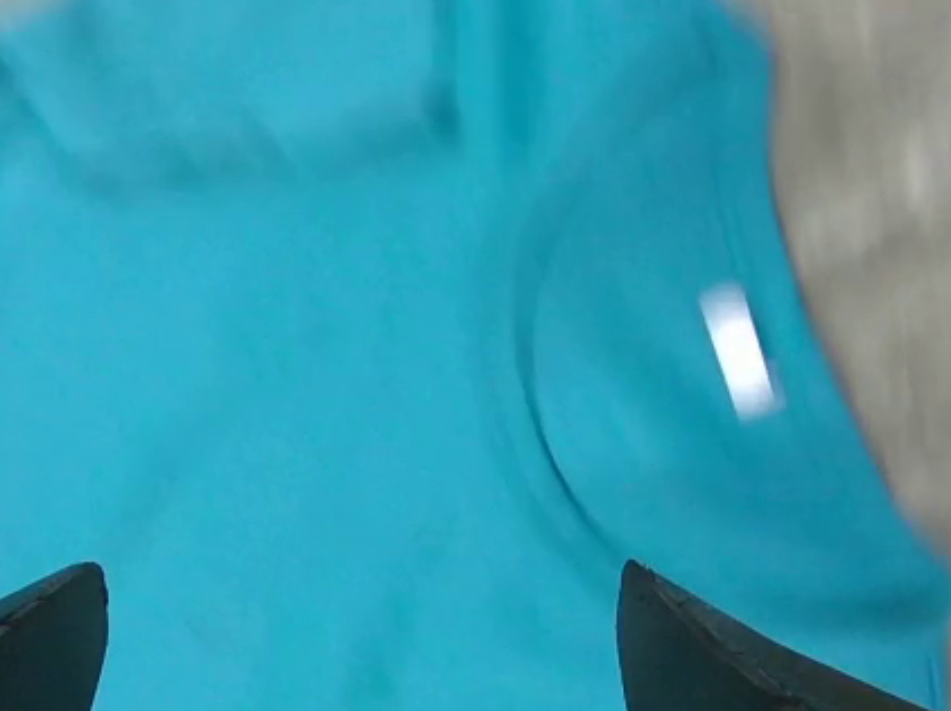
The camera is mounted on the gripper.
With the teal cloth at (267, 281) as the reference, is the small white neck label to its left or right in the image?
right
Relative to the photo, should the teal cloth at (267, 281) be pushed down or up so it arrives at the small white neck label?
down
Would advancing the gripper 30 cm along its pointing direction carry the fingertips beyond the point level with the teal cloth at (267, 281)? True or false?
true
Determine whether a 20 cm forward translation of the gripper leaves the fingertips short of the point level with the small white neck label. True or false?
false
